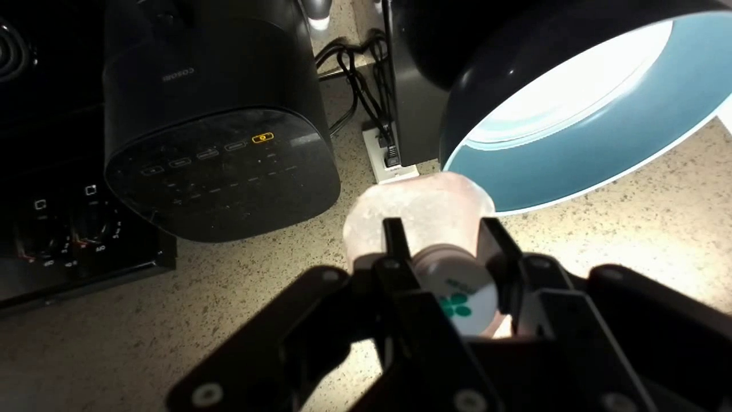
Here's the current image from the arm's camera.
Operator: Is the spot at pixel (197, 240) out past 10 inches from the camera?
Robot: Yes
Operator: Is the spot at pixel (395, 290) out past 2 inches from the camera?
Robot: Yes
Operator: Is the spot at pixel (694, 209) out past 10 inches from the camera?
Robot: Yes
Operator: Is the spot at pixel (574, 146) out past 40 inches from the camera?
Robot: No
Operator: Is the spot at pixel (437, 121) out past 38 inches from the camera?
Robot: No
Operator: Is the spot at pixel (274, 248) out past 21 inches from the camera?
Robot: Yes
